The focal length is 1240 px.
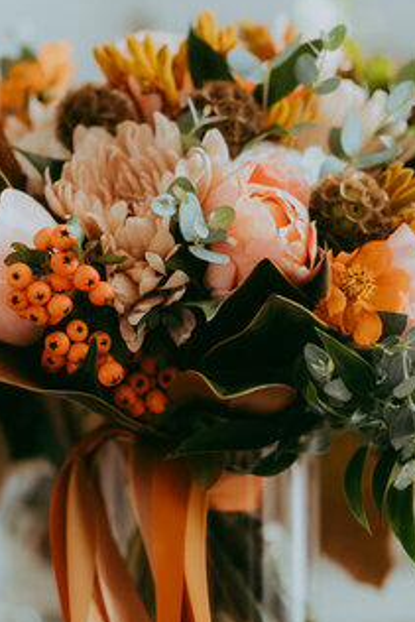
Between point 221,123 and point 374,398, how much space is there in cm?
18

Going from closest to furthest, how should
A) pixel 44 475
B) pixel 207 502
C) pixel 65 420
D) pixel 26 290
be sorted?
pixel 26 290 < pixel 207 502 < pixel 65 420 < pixel 44 475

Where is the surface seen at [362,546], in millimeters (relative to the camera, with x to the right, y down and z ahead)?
(103, 156, 822)

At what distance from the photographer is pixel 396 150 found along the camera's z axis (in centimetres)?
66

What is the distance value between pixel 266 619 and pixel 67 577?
5.2 inches

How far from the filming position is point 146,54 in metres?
0.71

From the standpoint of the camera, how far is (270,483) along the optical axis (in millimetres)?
738

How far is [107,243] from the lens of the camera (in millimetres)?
610

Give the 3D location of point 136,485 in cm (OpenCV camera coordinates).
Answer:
(-4, 10, 67)

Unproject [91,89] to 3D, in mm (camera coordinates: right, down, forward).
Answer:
(-66, -125, 707)

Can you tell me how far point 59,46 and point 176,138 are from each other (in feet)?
0.78

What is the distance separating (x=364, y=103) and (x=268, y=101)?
0.19ft

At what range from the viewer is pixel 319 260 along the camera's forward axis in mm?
625

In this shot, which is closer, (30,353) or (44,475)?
(30,353)

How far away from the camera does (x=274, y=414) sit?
2.12 feet

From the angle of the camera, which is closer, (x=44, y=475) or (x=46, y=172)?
(x=46, y=172)

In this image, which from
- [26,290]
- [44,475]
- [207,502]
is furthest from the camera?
[44,475]

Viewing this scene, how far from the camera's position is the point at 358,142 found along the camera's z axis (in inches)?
26.1

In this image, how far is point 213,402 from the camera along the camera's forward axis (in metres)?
0.64

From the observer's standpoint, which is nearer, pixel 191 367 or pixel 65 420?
pixel 191 367

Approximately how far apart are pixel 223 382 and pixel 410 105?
0.18 m

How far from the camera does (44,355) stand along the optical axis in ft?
1.97

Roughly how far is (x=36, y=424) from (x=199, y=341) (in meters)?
0.33
